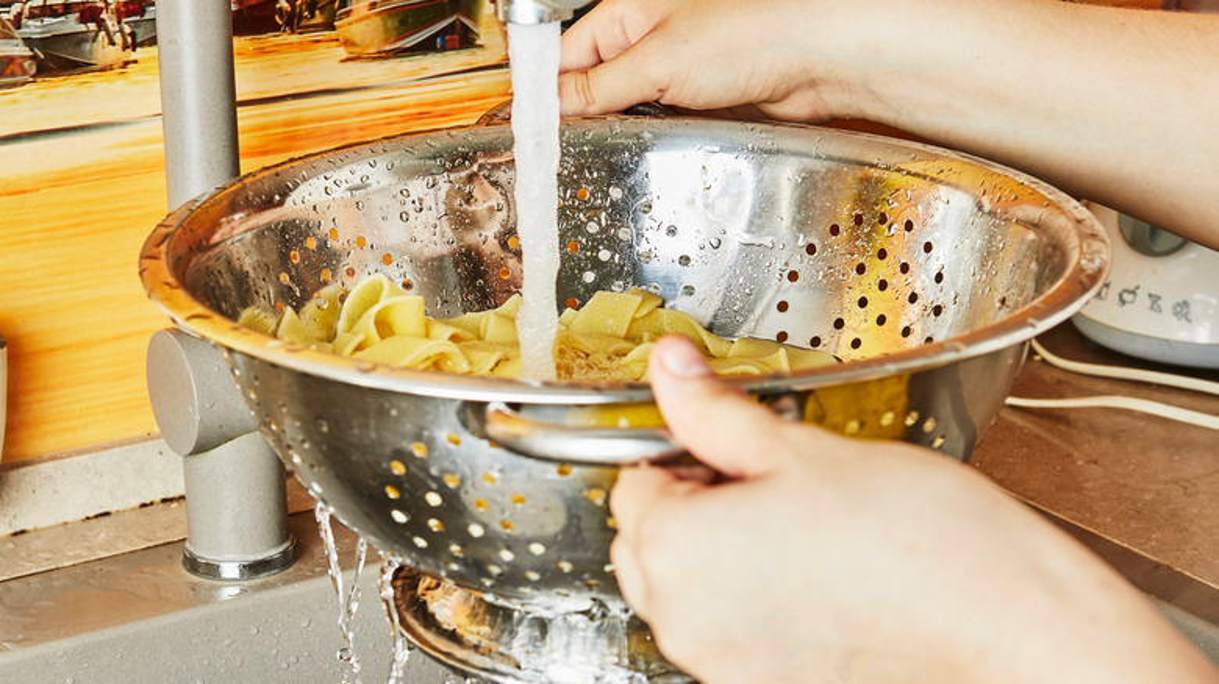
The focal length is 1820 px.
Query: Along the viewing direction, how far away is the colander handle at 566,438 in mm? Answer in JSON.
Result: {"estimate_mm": 420}
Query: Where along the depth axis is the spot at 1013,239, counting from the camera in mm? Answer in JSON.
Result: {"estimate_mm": 548}
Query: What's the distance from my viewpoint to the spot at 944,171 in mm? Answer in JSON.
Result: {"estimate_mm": 586}
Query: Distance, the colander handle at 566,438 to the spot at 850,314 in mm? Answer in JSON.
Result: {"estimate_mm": 229}
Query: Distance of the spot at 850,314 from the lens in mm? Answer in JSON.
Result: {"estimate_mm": 627}
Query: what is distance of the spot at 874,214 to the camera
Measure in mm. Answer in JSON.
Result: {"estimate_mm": 608}
